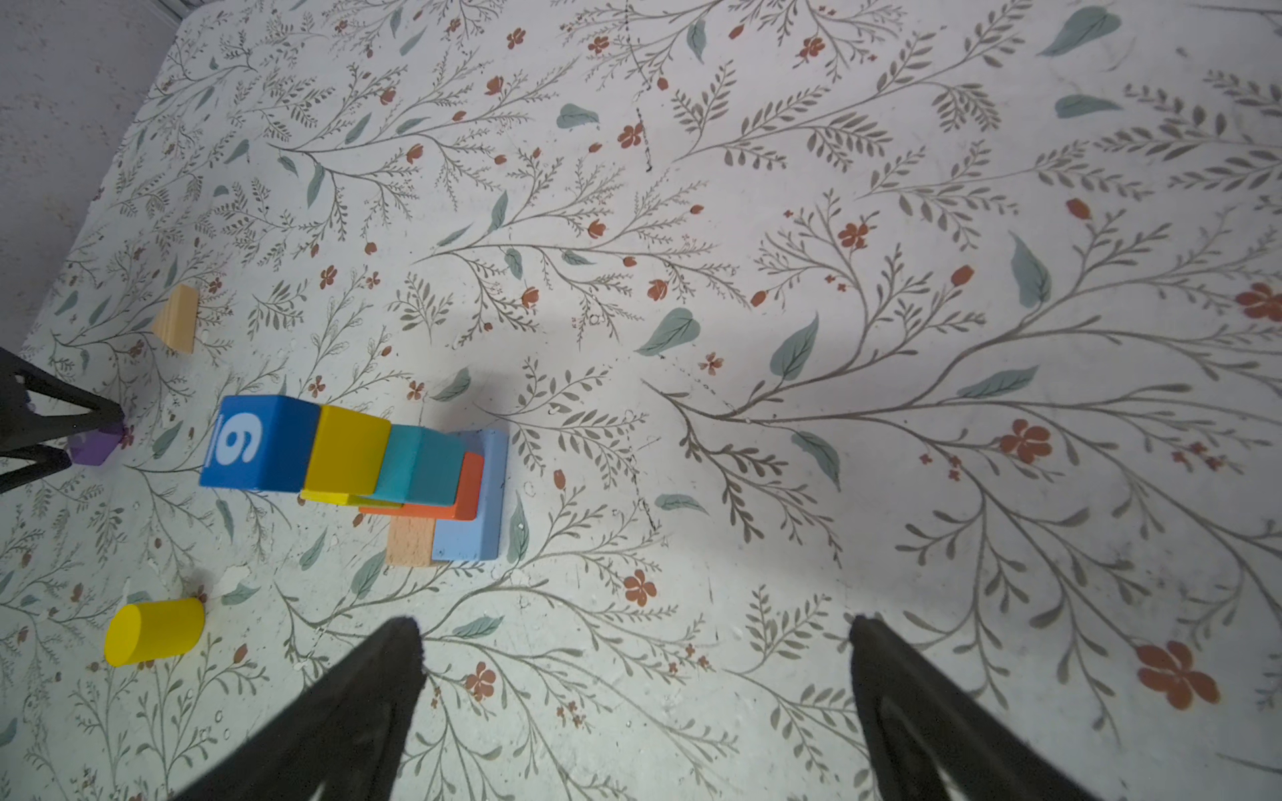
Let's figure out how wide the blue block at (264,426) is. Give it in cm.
3.2 centimeters
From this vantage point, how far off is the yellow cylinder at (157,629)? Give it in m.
0.254 meters
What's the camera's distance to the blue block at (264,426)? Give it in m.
0.148 meters
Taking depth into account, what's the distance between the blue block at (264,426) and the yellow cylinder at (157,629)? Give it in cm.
21.7 centimeters
